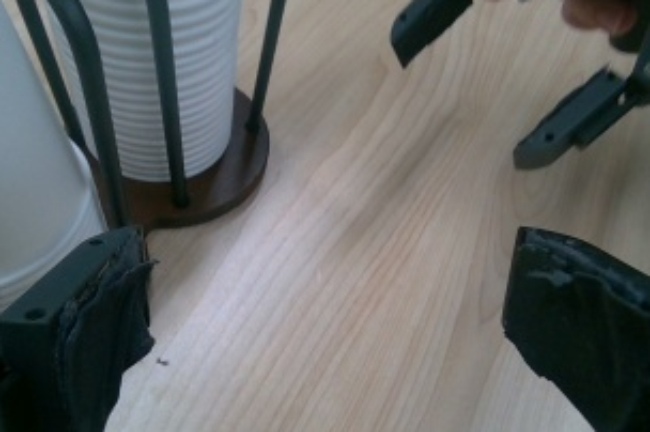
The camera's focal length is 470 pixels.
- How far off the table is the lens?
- About 19.5cm
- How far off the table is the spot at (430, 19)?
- About 8.7cm
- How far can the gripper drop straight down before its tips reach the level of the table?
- About 9.7cm
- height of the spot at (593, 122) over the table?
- About 9.5cm
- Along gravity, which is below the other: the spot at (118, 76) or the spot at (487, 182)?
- The spot at (487, 182)
